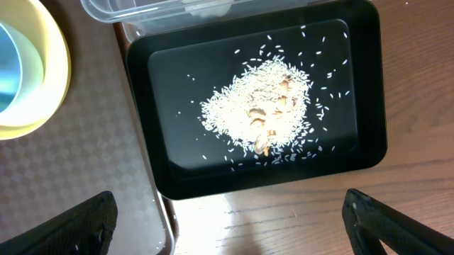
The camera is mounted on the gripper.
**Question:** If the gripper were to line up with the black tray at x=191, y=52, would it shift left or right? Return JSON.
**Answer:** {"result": "left"}

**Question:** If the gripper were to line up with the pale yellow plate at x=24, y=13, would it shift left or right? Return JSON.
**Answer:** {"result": "left"}

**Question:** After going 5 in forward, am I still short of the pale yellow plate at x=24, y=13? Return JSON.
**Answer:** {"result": true}

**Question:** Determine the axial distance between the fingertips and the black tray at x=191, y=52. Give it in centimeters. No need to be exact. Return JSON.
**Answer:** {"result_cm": 22}

